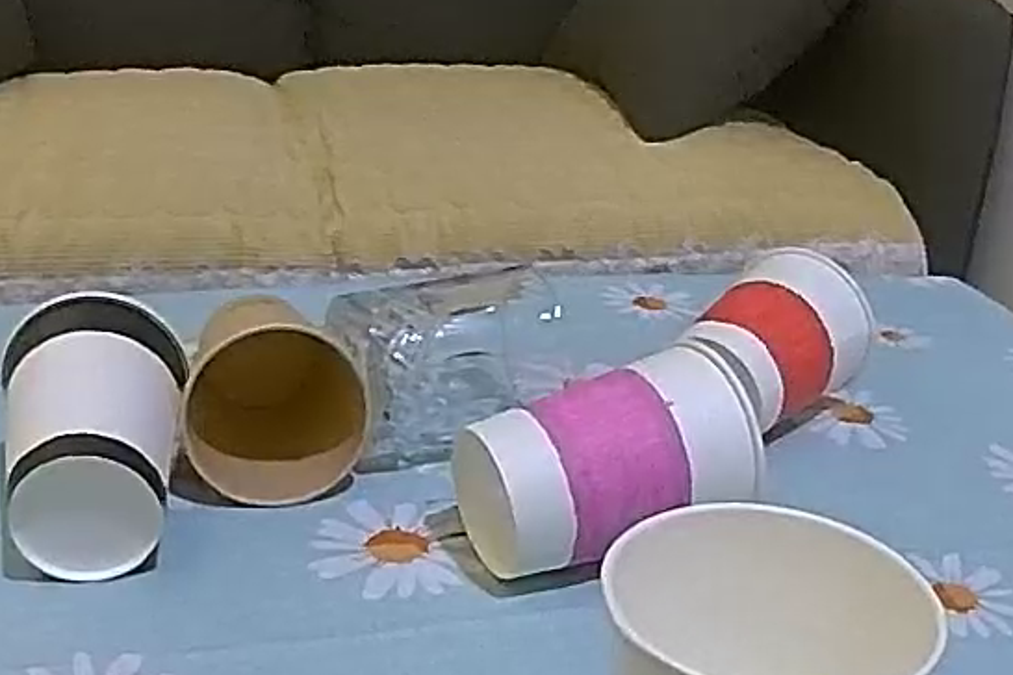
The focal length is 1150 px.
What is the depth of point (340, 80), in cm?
120.5
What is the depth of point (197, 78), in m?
1.153
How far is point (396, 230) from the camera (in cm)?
92.4
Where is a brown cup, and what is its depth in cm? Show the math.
Pixel: (273, 423)
Opposite edges: (184, 400), (368, 400)
Size in the image = 368 - 184 = 184 px
Actual size: about 6.9 cm
Distance from the camera = focal length * actual size / size in the image = 1150 * 6.9 / 184 = 43.1 cm
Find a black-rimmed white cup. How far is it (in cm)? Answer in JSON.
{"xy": [88, 373], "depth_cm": 37.1}
